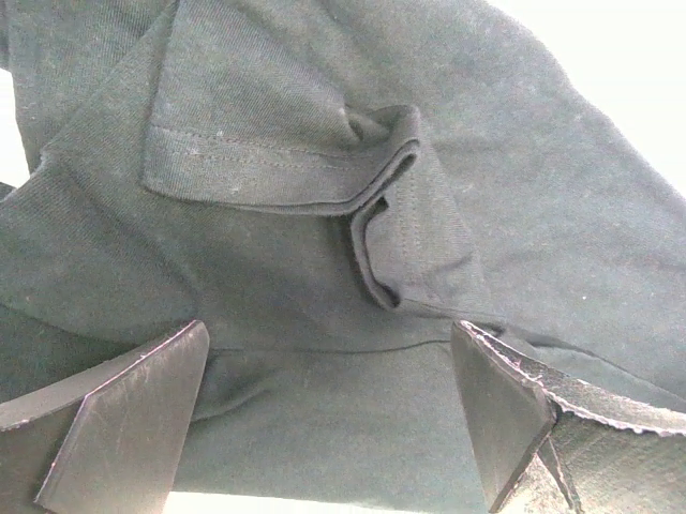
Tell me the distance from the viewpoint to point [421, 486]. In m, please. Answer in JSON.

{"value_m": 0.202}

I need to know if point [205, 243] is closer than 0.093 m to the camera. Answer in JSON.

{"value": false}

How far away does point [317, 337] sit from the point where this was shot (m)? Answer in JSON.

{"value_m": 0.178}

Which one's nearer, point [533, 362] or point [271, 302]? Answer in JSON.

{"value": "point [533, 362]"}

Now find how far point [421, 486] is from point [317, 337]. In m, please. Answer in JSON.

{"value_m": 0.095}

Estimate the real-world distance between point [271, 302] and point [188, 396]. In m, please. Answer in JSON.

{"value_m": 0.050}

Tell me the distance from the viewpoint to point [403, 360]. In m, please. Answer in JSON.

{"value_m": 0.189}

